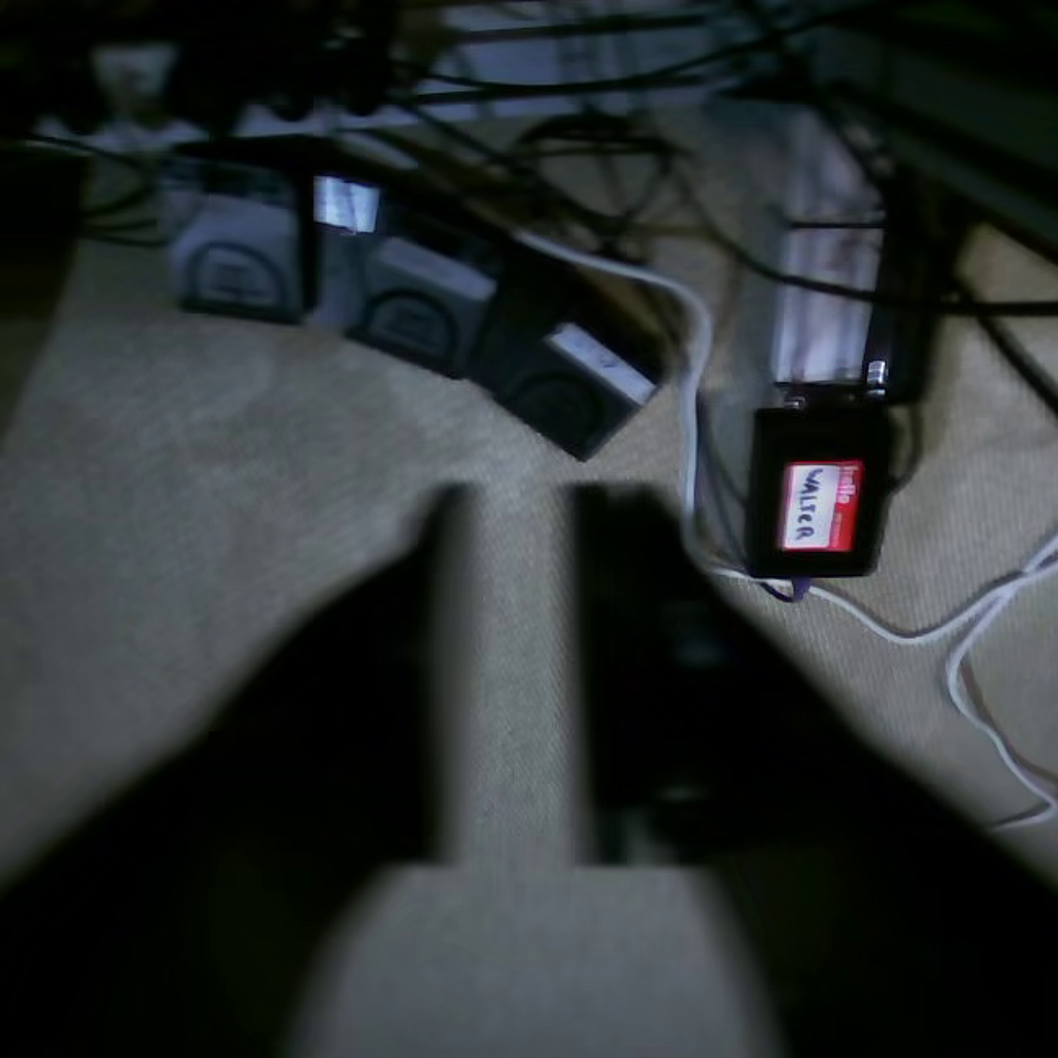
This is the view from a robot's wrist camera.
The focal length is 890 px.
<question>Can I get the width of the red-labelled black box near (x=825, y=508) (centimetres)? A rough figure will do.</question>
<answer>10 centimetres</answer>
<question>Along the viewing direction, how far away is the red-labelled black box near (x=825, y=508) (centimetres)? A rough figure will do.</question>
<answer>63 centimetres</answer>
